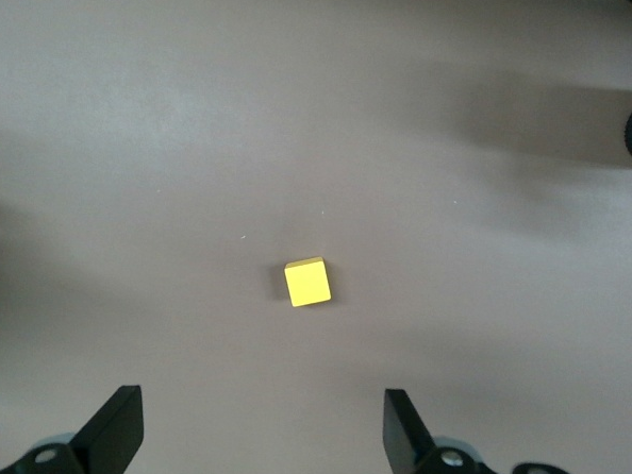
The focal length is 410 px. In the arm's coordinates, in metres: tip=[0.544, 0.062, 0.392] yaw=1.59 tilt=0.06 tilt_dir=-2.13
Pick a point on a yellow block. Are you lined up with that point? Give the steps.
Yellow block: pixel (306, 274)
Spot straight below the gripper: (297, 274)
Error right in the image ≈ 0.011 m
Error up in the image ≈ 0.000 m
Image right, in the arm's axes = (cos(yaw), sin(yaw)) = (cos(1.59), sin(1.59)) = (-0.019, 1.000)
Image up, in the arm's axes = (-sin(yaw), cos(yaw)) = (-1.000, -0.019)
Move = error right × image right + error up × image up = 0.011 × (-0.019, 1.000) + 0.000 × (-1.000, -0.019) = (0.000, 0.011) m
Target = tip + move = (0.544, 0.062) + (0.000, 0.011) = (0.544, 0.073) m
Distance to move = √(0.000² + 0.011²) = 0.011 m
Lined up (within 0.02 m)? 0.011 < 0.02, so yes
